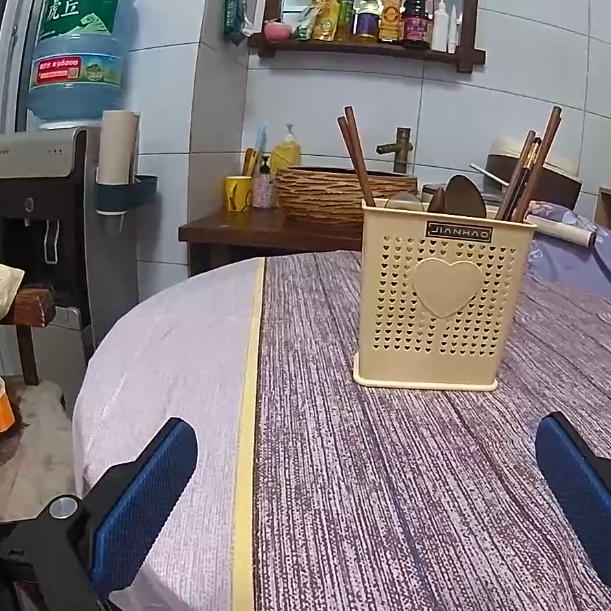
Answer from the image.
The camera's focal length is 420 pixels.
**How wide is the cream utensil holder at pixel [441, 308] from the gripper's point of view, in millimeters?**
Roughly 131 millimeters.

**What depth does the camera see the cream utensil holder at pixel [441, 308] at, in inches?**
Roughly 13.4 inches.

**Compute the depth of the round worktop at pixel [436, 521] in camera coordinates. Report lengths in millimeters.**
Roughly 220 millimeters.

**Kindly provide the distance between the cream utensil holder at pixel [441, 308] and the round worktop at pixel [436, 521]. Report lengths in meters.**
Roughly 0.173 meters.

